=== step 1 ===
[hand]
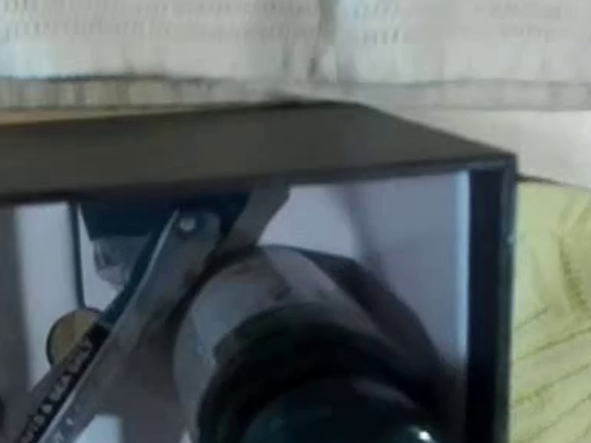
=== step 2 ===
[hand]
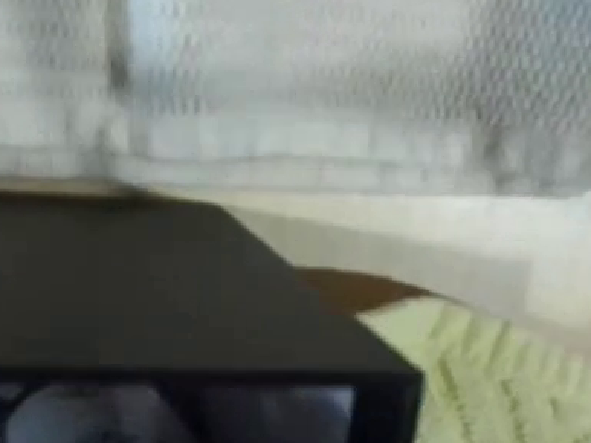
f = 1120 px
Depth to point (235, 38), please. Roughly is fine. ~227 mm
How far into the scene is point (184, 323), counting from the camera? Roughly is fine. ~157 mm
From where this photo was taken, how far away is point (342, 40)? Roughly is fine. ~238 mm
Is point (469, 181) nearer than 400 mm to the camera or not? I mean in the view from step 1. yes
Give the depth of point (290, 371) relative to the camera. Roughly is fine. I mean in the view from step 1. ~212 mm
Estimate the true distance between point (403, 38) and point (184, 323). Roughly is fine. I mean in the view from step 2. ~107 mm
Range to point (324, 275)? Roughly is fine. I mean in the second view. ~252 mm
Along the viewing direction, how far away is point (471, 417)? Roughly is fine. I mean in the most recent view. ~259 mm
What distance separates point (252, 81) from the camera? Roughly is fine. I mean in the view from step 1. ~284 mm
